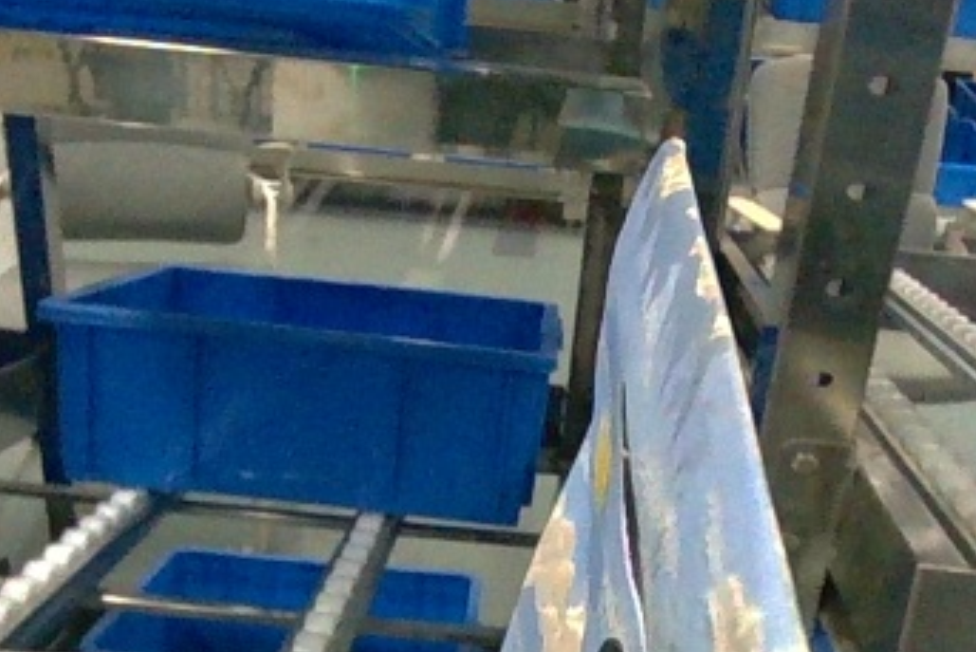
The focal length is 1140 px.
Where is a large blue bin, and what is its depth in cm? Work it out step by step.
Position in the image: (234, 382)
Opposite edges: (60, 367), (545, 415)
Span in the image = sqrt((545 - 60)^2 + (415 - 367)^2) = 487 px
Physical span ≈ 44.0 cm
Distance = focal length * physical span / span in the image = 1140 * 44.0 / 487 = 103.0 cm
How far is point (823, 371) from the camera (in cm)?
60.3
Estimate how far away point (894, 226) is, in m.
0.57
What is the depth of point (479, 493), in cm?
104.5
